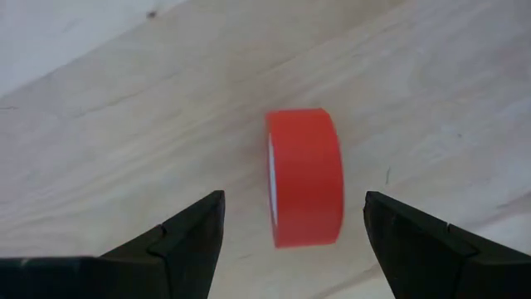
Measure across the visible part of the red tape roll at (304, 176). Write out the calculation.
Physical size: about 5.7 cm
Edge pixels: (302, 108), (309, 245)
Size in pixels = sqrt((309 - 302)^2 + (245 - 108)^2) = 137 px
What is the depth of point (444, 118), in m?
0.153
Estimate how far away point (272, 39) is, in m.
0.136
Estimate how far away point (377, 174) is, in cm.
15.8
